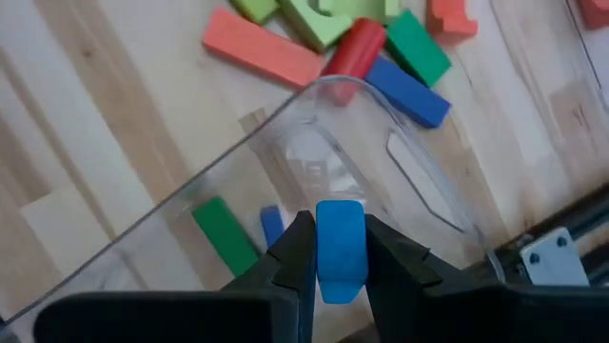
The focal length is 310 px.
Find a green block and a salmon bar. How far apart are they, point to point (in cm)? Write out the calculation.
Green block: at (224, 234), depth ≈ 23.6 cm
Salmon bar: at (262, 47), depth ≈ 23.0 cm
Gap in the image plane ≈ 14.4 cm
Depth gap = 23.6 − 23.0 = 0.6 cm
Distance = √(gap in the image plane² + depth gap²) = √(14.4² + 0.6²) = 14.4 cm
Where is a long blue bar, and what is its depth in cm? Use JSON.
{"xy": [407, 91], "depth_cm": 24.8}
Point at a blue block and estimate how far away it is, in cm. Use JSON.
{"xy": [340, 246], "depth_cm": 9.2}
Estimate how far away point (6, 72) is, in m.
0.22
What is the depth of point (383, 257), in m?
0.08
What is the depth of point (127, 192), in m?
0.24
